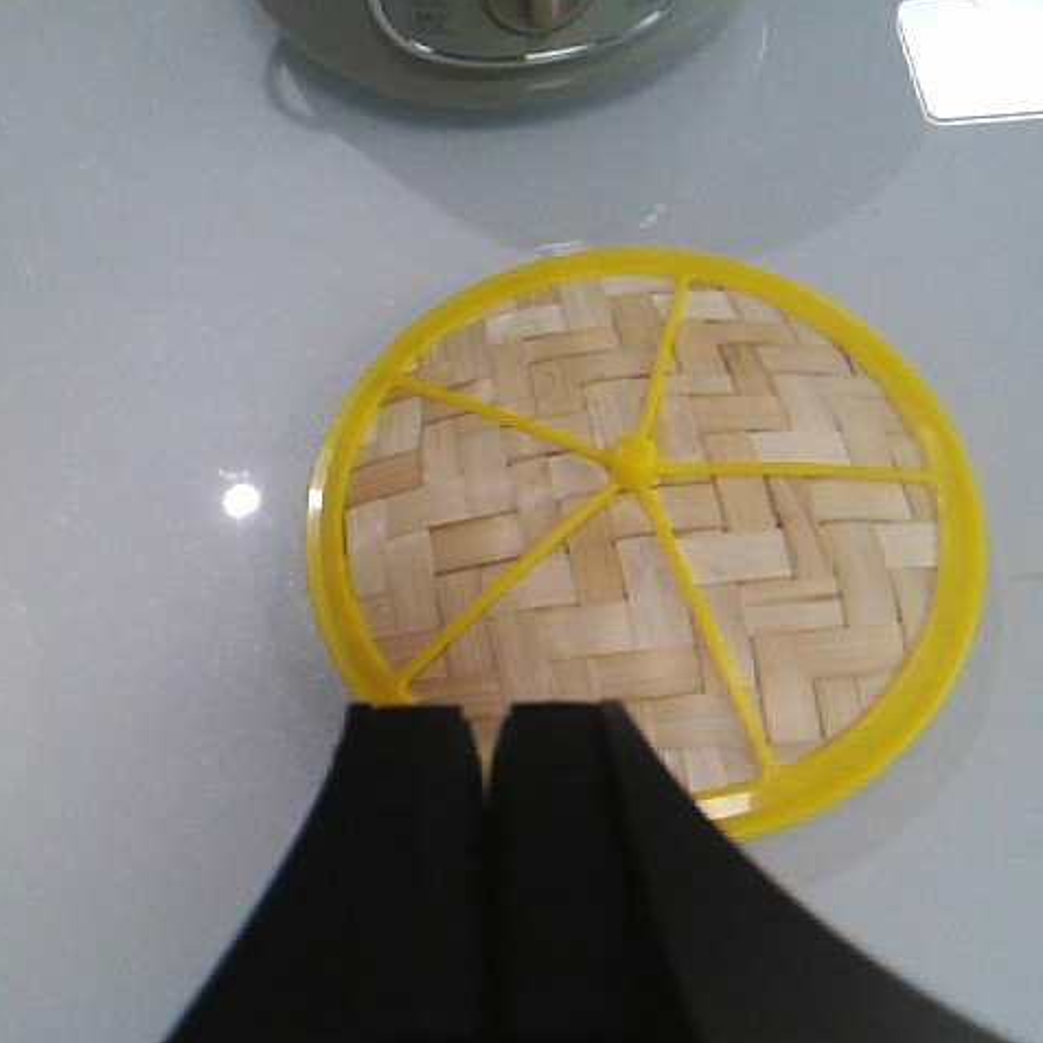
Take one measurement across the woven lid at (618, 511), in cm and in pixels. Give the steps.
Actual size ≈ 22.1 cm
Endpoints: (335, 420), (975, 627)
Size in pixels = √((975 - 335)² + (627 - 420)²) = 673 px
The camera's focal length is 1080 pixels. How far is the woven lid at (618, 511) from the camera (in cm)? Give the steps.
Distance = focal length · actual size / size in pixels = 1080 · 22.1 / 673 = 35.5 cm
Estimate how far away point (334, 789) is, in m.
0.100
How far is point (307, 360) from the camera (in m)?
0.425
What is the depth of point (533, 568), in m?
0.338
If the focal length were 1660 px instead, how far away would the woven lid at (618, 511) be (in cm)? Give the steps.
Distance = focal length · actual size / size in pixels = 1660 · 22.1 / 673 = 54.5 cm
